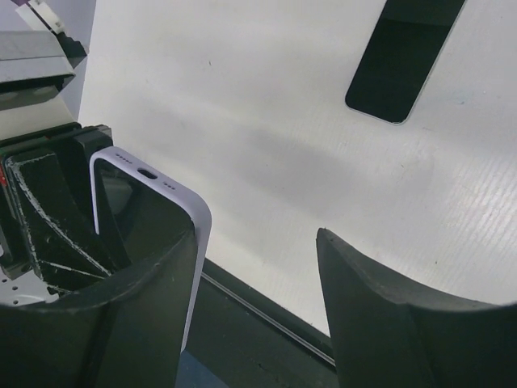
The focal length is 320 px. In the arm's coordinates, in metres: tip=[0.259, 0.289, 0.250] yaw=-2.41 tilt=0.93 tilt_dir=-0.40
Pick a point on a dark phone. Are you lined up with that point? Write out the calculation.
Dark phone: pixel (412, 30)
Spot straight below the gripper: (363, 201)
Error right in the picture ≈ 0.047 m
Error up in the picture ≈ 0.174 m
Picture right, in the arm's axes = (cos(yaw), sin(yaw)) = (cos(-2.41), sin(-2.41)) = (-0.744, -0.668)
Picture up, in the arm's axes = (-sin(yaw), cos(yaw)) = (0.668, -0.744)
Move = error right × picture right + error up × picture up = 0.047 × (-0.744, -0.668) + 0.174 × (0.668, -0.744) = (0.081, -0.161) m
New position = tip + move = (0.259, 0.289) + (0.081, -0.161) = (0.340, 0.128) m
Distance to move = √(0.081² + (-0.161)²) = 0.180 m
Lined up (within 0.02 m)? 0.180 ≥ 0.02, so no
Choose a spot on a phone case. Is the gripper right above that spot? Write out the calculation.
Phone case: pixel (173, 190)
Spot straight below the gripper: (363, 201)
Error right in the picture ≈ -0.034 m
Error up in the picture ≈ 0.022 m
Picture right, in the arm's axes = (cos(yaw), sin(yaw)) = (cos(-2.41), sin(-2.41)) = (-0.744, -0.668)
Picture up, in the arm's axes = (-sin(yaw), cos(yaw)) = (0.668, -0.744)
Move = error right × picture right + error up × picture up = -0.034 × (-0.744, -0.668) + 0.022 × (0.668, -0.744) = (0.040, 0.006) m
New position = tip + move = (0.259, 0.289) + (0.040, 0.006) = (0.299, 0.295) m
Distance to move = √(0.040² + 0.006²) = 0.040 m
Lined up (within 0.02 m)? 0.040 ≥ 0.02, so no
